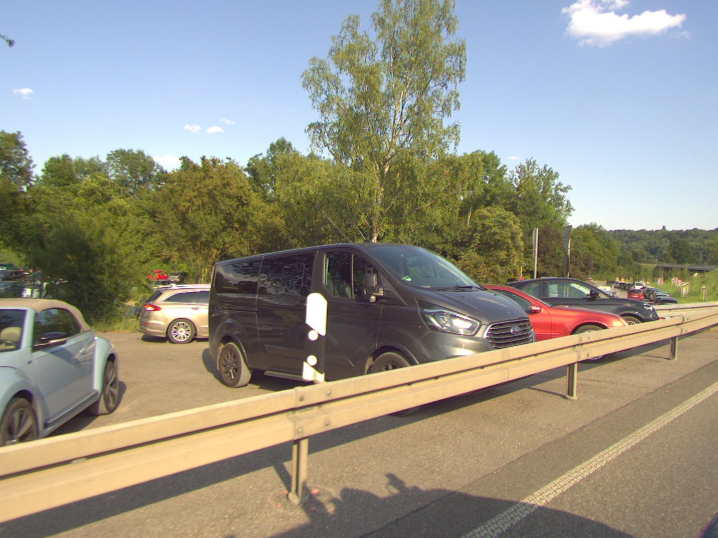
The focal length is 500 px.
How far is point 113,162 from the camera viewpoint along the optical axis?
232ft

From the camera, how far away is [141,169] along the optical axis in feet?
233

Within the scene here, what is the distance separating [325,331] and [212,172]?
937 inches

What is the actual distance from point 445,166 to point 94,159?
69008mm

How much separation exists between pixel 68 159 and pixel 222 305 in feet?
228

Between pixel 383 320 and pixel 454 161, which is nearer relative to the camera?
pixel 383 320

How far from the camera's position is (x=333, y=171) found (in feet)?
72.2

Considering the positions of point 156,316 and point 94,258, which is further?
point 94,258

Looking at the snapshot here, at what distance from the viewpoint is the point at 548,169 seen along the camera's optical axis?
7854 centimetres

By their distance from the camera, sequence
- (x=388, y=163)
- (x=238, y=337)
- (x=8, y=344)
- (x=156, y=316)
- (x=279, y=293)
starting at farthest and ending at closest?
(x=388, y=163) → (x=156, y=316) → (x=238, y=337) → (x=279, y=293) → (x=8, y=344)

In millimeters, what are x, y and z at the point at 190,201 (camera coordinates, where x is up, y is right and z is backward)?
(3483, -9022, -26157)

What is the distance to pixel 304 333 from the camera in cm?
649

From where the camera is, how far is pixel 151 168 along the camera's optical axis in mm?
73742

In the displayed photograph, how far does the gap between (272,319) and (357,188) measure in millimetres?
14542

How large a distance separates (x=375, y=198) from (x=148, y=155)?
2510 inches

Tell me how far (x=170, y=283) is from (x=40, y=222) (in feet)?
56.7

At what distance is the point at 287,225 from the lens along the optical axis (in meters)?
29.8

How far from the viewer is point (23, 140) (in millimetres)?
26025

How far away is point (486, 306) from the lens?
5280 millimetres

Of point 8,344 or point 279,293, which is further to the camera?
point 279,293

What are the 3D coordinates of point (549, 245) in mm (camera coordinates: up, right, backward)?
(2635, 22450, -59873)

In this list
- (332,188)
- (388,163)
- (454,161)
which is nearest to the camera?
(454,161)

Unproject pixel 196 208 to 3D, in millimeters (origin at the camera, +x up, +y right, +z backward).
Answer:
(3174, -8833, -26602)
